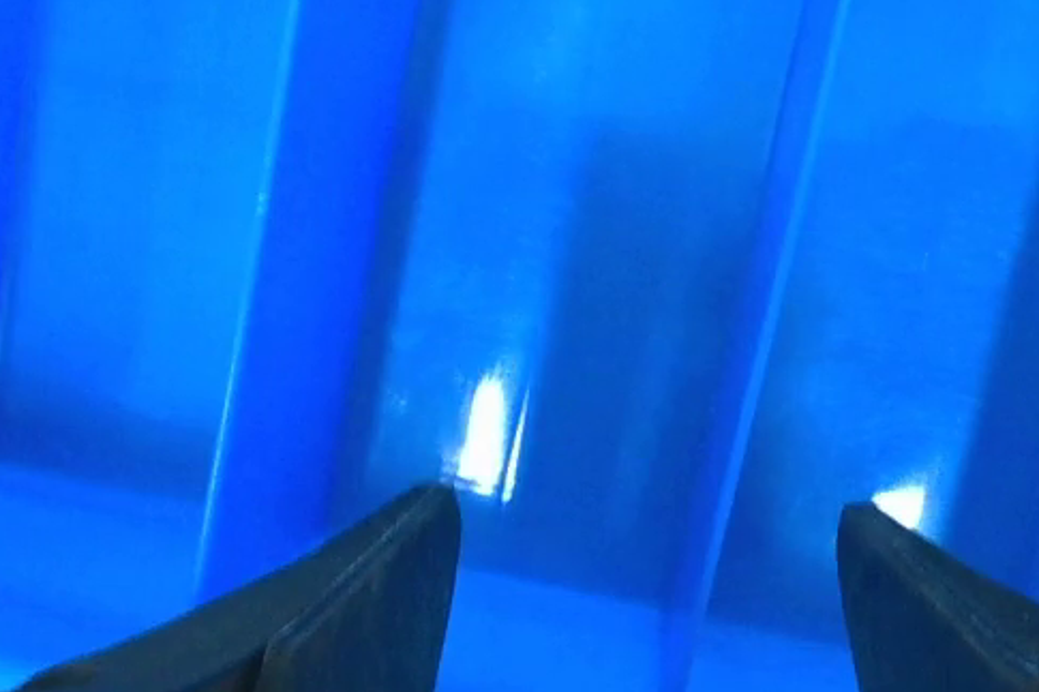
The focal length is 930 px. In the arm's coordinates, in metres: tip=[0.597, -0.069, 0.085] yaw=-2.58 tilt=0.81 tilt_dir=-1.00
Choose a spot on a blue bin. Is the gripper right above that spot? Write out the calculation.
Blue bin: at (581, 305)
Going straight down, the gripper lands at: (651, 467)
Error right in the picture ≈ -0.015 m
Error up in the picture ≈ 0.036 m
Picture right, in the arm's axes = (cos(yaw), sin(yaw)) = (cos(-2.58), sin(-2.58)) = (-0.846, -0.533)
Picture up, in the arm's axes = (-sin(yaw), cos(yaw)) = (0.533, -0.846)
Move = error right × picture right + error up × picture up = -0.015 × (-0.846, -0.533) + 0.036 × (0.533, -0.846) = (0.032, -0.022) m
New position = tip + move = (0.597, -0.069) + (0.032, -0.022) = (0.629, -0.091) m
Length of the move = √(0.032² + (-0.022)²) = 0.039 m
Lined up (within 0.02 m)? 0.039 ≥ 0.02, so no
